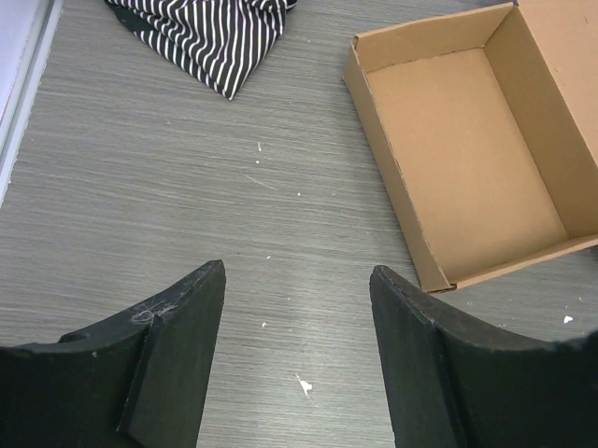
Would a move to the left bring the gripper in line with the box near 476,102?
No

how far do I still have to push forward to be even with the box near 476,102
Around 29.8 cm

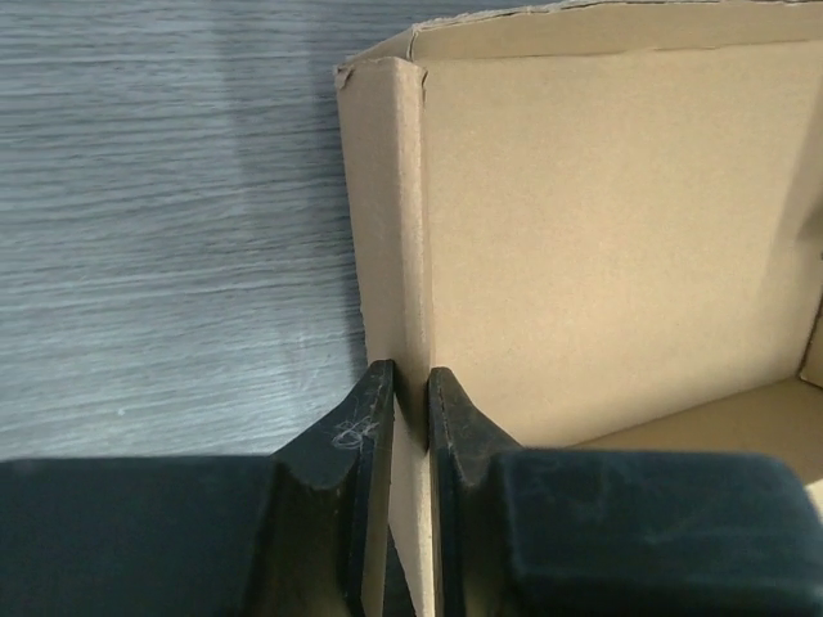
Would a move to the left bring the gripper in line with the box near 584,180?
No

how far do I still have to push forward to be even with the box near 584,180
Around 8.4 cm

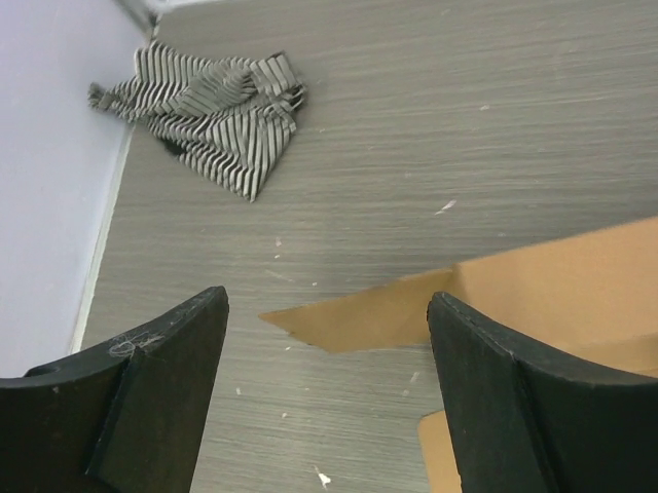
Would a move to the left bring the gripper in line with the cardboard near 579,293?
No

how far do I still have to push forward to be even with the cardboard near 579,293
Around 2.4 cm

